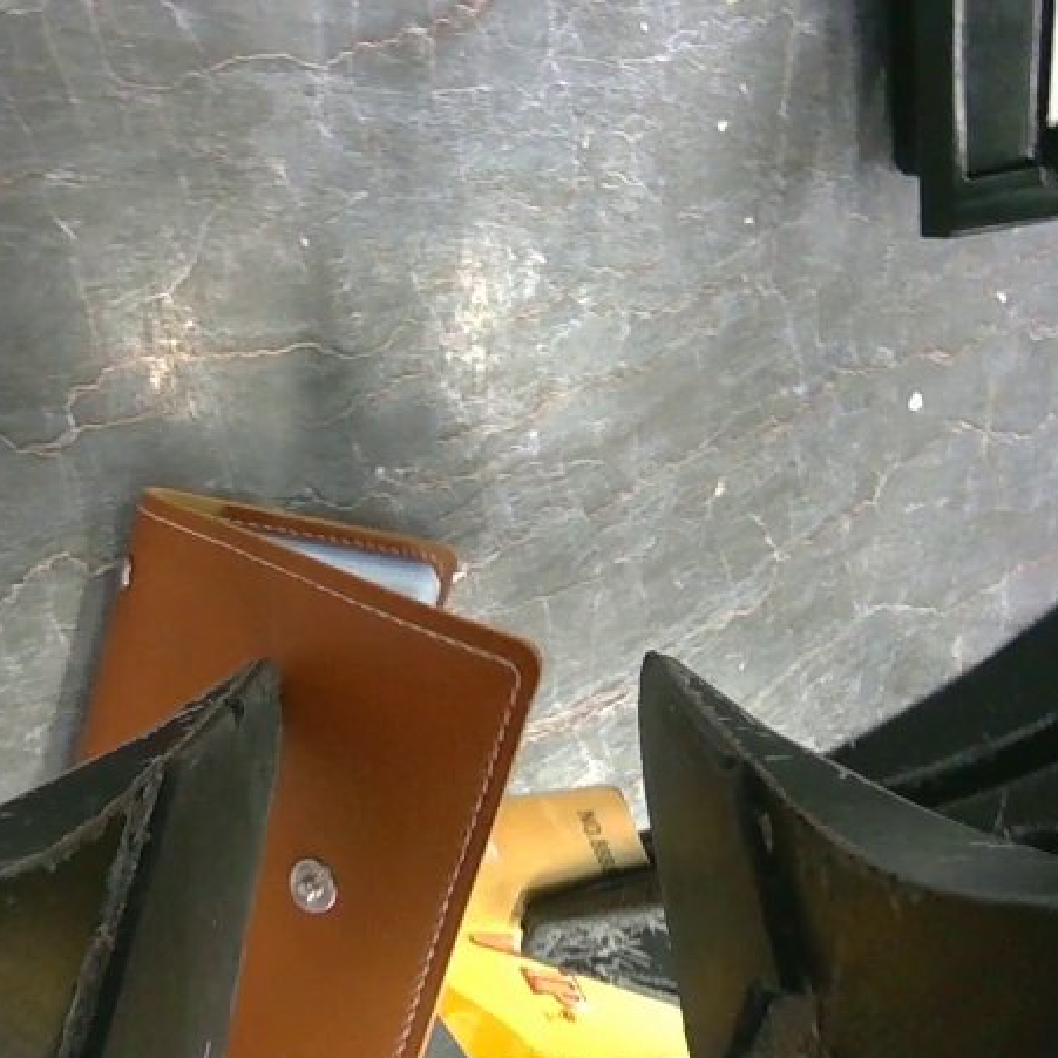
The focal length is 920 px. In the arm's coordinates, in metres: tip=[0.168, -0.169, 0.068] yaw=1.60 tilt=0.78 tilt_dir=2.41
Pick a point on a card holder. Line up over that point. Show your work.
Card holder: pixel (404, 697)
Spot straight below the gripper: (296, 582)
Gap right in the image ~ -0.014 m (measured parallel to the ground, though from here the point appears right of the landing spot)
Gap up in the image ~ 0.004 m
Image right, in the arm's axes = (cos(yaw), sin(yaw)) = (cos(1.60), sin(1.60)) = (-0.029, 1.000)
Image up, in the arm's axes = (-sin(yaw), cos(yaw)) = (-1.000, -0.029)
Move = gap right * image right + gap up * image up = -0.014 * (-0.029, 1.000) + 0.004 * (-1.000, -0.029) = (-0.004, -0.014) m
Target = tip + move = (0.168, -0.169) + (-0.004, -0.014) = (0.164, -0.183) m
Length of the move = sqrt((-0.004)**2 + (-0.014)**2) = 0.015 m
Lined up to begin with (within 0.02 m)? 0.015 < 0.02, so yes
